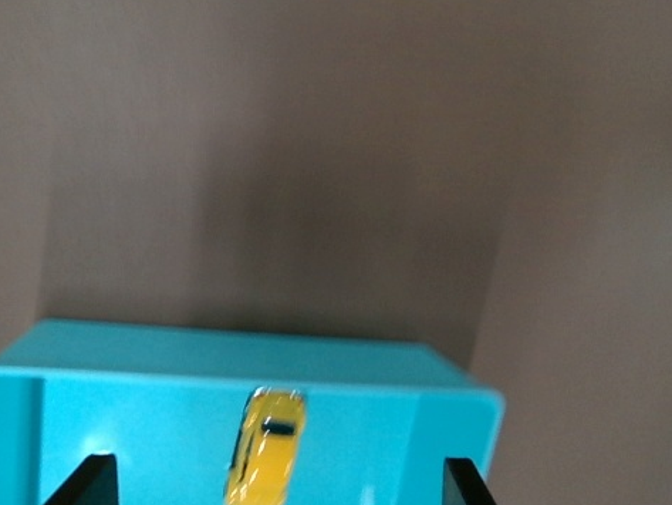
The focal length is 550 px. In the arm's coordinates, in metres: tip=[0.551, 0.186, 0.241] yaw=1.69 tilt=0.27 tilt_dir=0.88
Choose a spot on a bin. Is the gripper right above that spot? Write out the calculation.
Bin: pixel (71, 410)
Where the gripper would land: (237, 252)
Gap right in the image ~ -0.128 m
Gap up in the image ~ -0.108 m
Image right, in the arm's axes = (cos(yaw), sin(yaw)) = (cos(1.69), sin(1.69)) = (-0.119, 0.993)
Image up, in the arm's axes = (-sin(yaw), cos(yaw)) = (-0.993, -0.119)
Move = gap right * image right + gap up * image up = -0.128 * (-0.119, 0.993) + (-0.108) * (-0.993, -0.119) = (0.122, -0.114) m
Target = tip + move = (0.551, 0.186) + (0.122, -0.114) = (0.673, 0.072) m
Length of the move = sqrt(0.122**2 + (-0.114)**2) = 0.167 m
Lined up (within 0.02 m)? 0.167 >= 0.02, so no
